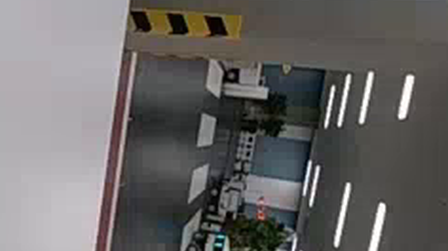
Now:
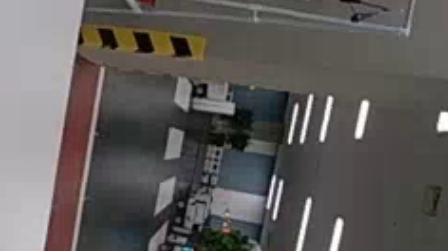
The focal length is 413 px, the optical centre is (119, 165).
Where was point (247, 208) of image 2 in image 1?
[282, 195]
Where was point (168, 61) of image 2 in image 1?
[202, 42]
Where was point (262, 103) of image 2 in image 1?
[296, 87]
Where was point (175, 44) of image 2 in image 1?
[210, 24]
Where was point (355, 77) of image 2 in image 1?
[402, 48]
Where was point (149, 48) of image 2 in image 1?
[182, 29]
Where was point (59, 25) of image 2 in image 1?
out of view
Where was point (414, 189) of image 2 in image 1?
out of view
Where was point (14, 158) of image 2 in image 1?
[73, 119]
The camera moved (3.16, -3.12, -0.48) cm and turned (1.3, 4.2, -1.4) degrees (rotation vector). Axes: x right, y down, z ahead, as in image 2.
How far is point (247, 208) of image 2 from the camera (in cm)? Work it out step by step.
In image 1: (282, 195)
Lens distortion: small
Without the rotation = (282, 195) rotated by (-1.3, -4.2, 1.4) degrees = (247, 207)
Disparity in y = 207 - 208 = -1 px, too small to triangulate
Depth by eye ≈ 1340.7 cm
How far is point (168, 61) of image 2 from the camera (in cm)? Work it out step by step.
In image 1: (202, 42)
Lens distortion: small
Without the rotation = (202, 42) rotated by (-1.3, -4.2, 1.4) degrees = (173, 55)
Disparity in y = 55 - 61 = -6 px, too small to triangulate
Depth by eye ≈ 227.3 cm
